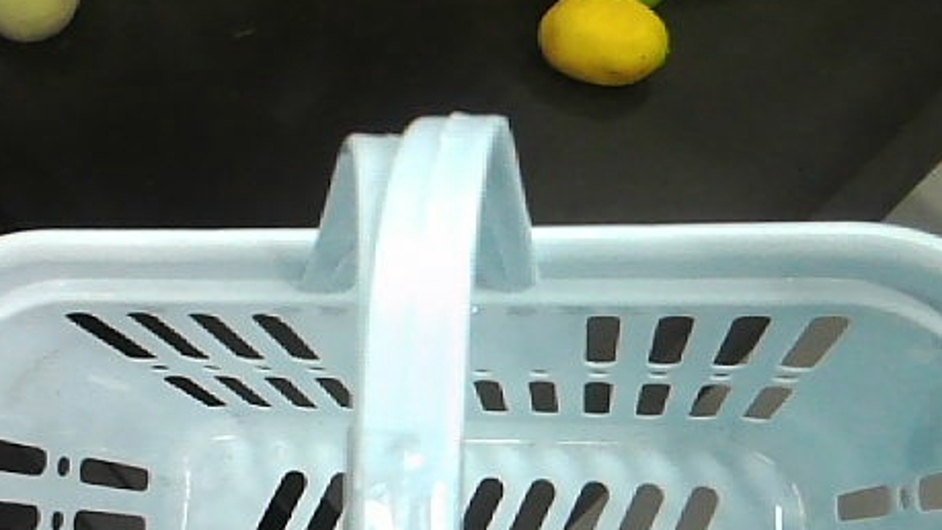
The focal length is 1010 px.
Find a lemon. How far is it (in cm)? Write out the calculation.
Location: (600, 35)
Opposite edges: (541, 25), (668, 51)
Size in the image = √((668 - 541)² + (51 - 25)²) = 130 px
Actual size ≈ 8.2 cm
Distance from the camera = focal length × actual size / size in the image = 1010 × 8.2 / 130 = 63.7 cm
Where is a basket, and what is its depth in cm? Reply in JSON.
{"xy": [770, 457], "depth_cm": 31.4}
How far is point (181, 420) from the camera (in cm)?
33.8
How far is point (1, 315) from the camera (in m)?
0.244
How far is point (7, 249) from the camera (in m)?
0.237
